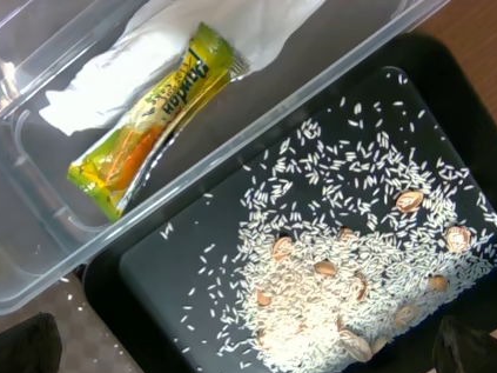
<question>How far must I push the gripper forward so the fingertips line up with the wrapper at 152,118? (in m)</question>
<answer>roughly 0.170m</answer>
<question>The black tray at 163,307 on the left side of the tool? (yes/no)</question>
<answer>yes</answer>
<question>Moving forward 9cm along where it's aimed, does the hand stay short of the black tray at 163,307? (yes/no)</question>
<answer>yes</answer>
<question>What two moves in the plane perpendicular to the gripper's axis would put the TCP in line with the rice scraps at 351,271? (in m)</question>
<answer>right: 0.078m, then down: 0.084m</answer>
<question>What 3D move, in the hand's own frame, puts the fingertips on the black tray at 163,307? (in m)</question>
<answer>left: 0.060m, then down: 0.114m, then forward: 0.157m</answer>
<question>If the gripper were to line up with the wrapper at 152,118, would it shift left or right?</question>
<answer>left</answer>
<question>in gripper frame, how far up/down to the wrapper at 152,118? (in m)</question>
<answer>up: 0.024m</answer>
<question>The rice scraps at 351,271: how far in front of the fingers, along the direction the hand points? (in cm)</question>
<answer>roughly 16.2cm</answer>
